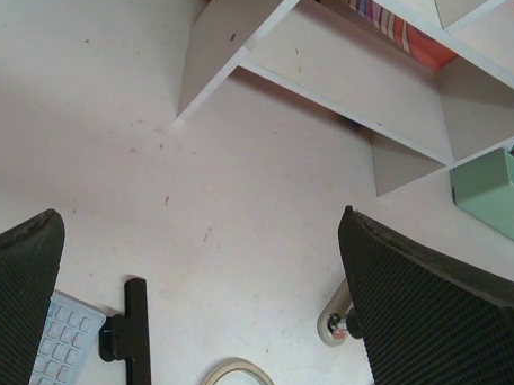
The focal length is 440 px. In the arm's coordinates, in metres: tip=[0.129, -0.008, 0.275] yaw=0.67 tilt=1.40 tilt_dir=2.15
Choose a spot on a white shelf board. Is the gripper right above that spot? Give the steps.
White shelf board: pixel (319, 55)
Going straight down, the gripper lands at: (43, 328)
Gap right in the image ≈ 0.221 m
Gap up in the image ≈ 0.284 m
Image right, in the arm's axes = (cos(yaw), sin(yaw)) = (cos(0.67), sin(0.67)) = (0.784, 0.621)
Image up, in the arm's axes = (-sin(yaw), cos(yaw)) = (-0.621, 0.784)
Move = gap right × image right + gap up × image up = 0.221 × (0.784, 0.621) + 0.284 × (-0.621, 0.784) = (-0.003, 0.360) m
New position = tip + move = (0.129, -0.008) + (-0.003, 0.360) = (0.126, 0.352) m
Length of the move = √((-0.003)² + 0.360²) = 0.360 m
Lined up (within 0.02 m)? 0.360 ≥ 0.02, so no
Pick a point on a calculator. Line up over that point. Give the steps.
Calculator: pixel (73, 323)
Going straight down, the gripper lands at: (43, 328)
Gap right in the image ≈ 0.020 m
Gap up in the image ≈ 0.003 m
Image right, in the arm's axes = (cos(yaw), sin(yaw)) = (cos(0.67), sin(0.67)) = (0.784, 0.621)
Image up, in the arm's axes = (-sin(yaw), cos(yaw)) = (-0.621, 0.784)
Move = gap right × image right + gap up × image up = 0.020 × (0.784, 0.621) + 0.003 × (-0.621, 0.784) = (0.014, 0.015) m
New position = tip + move = (0.129, -0.008) + (0.014, 0.015) = (0.143, 0.007) m
Length of the move = √(0.014² + 0.015²) = 0.021 m
Lined up before moving (within 0.02 m)? 0.021 ≥ 0.02, so no
